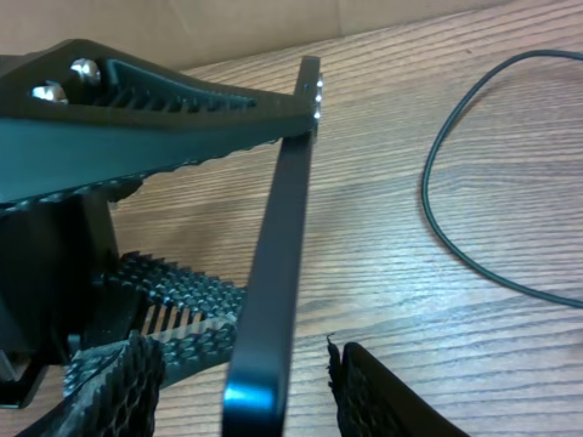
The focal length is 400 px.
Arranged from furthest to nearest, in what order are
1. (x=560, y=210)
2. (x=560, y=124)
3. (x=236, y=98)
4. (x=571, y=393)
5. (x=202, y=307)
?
(x=560, y=124)
(x=560, y=210)
(x=571, y=393)
(x=202, y=307)
(x=236, y=98)

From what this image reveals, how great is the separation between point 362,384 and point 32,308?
9.3 centimetres

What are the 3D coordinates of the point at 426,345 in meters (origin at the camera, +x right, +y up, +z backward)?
(0.096, -0.090, -0.291)

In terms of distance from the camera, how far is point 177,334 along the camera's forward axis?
0.454ft

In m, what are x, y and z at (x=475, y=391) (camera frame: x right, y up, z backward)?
(0.123, -0.116, -0.276)

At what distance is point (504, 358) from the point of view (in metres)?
0.279

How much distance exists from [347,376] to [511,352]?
0.239 m

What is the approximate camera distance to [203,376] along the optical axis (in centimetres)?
31.4

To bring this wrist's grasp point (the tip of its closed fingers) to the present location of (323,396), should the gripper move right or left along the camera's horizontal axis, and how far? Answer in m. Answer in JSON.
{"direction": "right", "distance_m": 0.032}

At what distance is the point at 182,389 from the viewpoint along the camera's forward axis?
1.028ft

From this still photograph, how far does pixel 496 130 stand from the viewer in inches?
13.10

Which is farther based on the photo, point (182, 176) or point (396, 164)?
point (182, 176)

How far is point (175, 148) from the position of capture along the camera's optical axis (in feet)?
0.284

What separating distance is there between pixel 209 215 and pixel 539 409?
0.281 meters

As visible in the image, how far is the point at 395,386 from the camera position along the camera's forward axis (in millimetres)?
72

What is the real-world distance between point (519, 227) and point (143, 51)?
1.256ft

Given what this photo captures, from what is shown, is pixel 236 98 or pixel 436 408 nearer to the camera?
pixel 236 98

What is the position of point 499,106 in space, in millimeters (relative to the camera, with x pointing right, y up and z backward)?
(170, 93, -339)

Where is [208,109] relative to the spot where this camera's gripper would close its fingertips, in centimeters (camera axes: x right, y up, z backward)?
(-1.2, 6.2, -0.5)

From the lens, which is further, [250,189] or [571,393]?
[250,189]

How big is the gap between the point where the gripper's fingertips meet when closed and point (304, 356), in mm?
222

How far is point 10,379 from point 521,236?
31.9 cm

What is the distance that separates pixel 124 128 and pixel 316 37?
35.8 cm

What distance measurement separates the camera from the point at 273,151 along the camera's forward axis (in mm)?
370

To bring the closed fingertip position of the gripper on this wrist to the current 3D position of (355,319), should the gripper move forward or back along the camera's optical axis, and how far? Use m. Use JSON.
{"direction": "forward", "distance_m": 0.211}

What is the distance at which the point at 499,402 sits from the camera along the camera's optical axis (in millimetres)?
271

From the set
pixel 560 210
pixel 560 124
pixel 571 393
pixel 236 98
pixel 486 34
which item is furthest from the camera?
pixel 486 34
